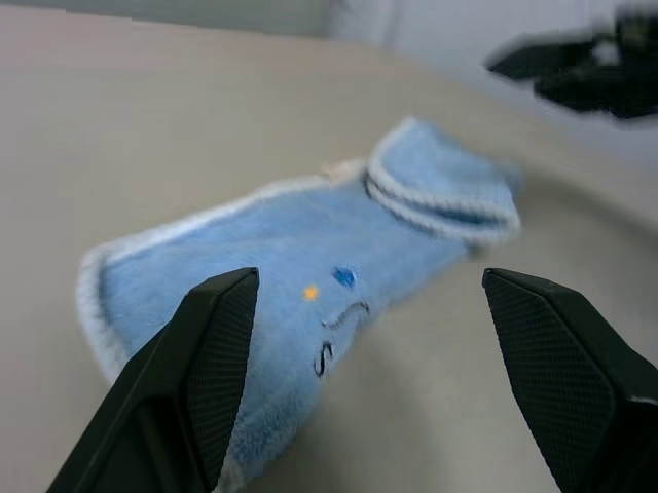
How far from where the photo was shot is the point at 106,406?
5.9 cm

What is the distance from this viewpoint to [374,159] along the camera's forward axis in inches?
11.25

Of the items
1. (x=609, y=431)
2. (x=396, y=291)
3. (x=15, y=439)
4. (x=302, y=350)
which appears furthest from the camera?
(x=396, y=291)

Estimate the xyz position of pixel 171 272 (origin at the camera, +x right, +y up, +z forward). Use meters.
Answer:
(-0.066, -0.010, 0.170)

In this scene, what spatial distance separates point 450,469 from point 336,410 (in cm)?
4.5

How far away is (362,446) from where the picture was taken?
0.14m

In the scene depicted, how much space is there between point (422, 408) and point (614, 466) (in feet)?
0.35

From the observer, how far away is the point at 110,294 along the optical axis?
15.5 cm

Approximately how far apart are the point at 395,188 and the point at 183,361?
0.22 m

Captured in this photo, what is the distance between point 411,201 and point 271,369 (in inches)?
6.08

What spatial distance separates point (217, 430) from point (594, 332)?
6.8cm

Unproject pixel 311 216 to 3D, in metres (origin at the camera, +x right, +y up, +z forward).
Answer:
(-0.010, 0.018, 0.228)

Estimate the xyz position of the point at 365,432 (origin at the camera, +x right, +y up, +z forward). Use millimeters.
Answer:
(13, -68, 148)

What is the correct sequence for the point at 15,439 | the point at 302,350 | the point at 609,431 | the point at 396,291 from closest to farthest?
the point at 609,431, the point at 15,439, the point at 302,350, the point at 396,291

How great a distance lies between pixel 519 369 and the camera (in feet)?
0.28

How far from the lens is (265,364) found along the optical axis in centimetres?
14.9

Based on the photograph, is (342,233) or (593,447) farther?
(342,233)

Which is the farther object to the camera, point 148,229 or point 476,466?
point 148,229

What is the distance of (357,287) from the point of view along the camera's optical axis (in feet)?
0.61

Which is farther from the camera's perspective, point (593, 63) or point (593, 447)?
point (593, 63)

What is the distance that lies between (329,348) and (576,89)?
0.683 feet

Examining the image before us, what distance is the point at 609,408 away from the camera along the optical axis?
60 millimetres

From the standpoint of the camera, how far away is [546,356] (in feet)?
0.25
